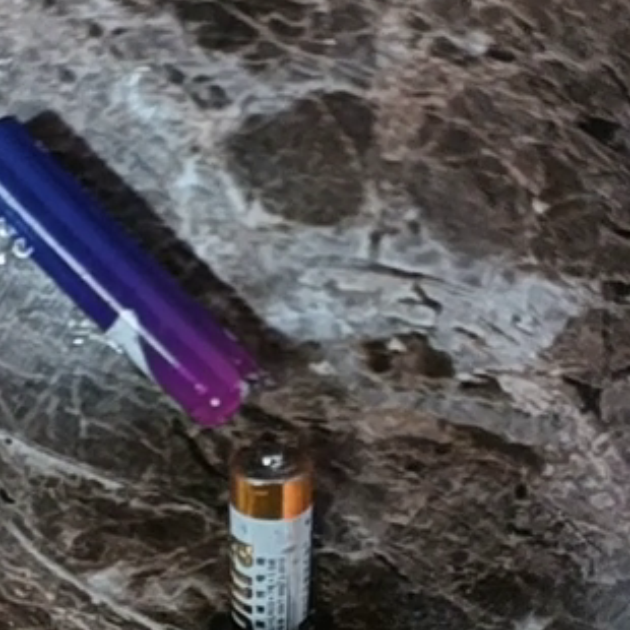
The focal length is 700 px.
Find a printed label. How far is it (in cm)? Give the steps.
Location: (269, 549)
Endpoints: (232, 577), (310, 579)
Size in pixels = √((310 - 232)² + (579 - 577)²) = 78 px
Actual size ≈ 1.0 cm
Distance = focal length · actual size / size in pixels = 700 · 1.0 / 78 = 9.0 cm
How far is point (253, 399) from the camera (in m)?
0.087
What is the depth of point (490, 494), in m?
0.088
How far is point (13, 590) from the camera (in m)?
0.098
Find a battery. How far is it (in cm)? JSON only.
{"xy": [273, 480], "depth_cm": 8.1}
